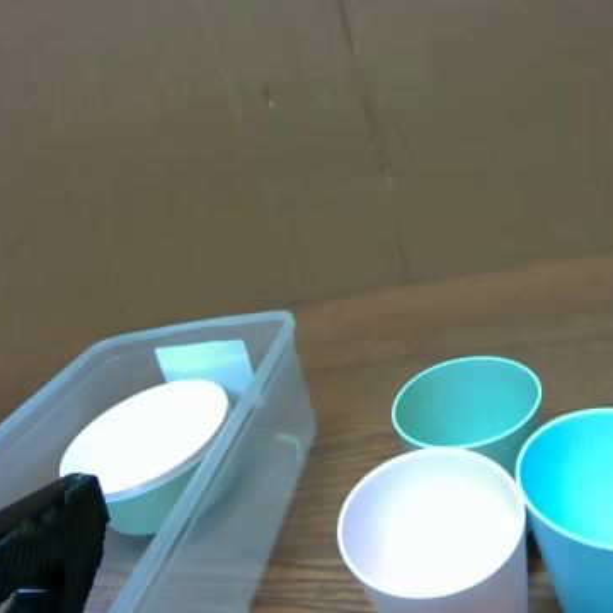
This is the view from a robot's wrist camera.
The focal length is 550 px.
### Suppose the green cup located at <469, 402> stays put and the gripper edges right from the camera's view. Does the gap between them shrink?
yes

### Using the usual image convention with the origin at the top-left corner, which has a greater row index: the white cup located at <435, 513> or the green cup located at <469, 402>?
the white cup

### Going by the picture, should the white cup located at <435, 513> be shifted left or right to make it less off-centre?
left

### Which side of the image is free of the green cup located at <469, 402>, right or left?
left

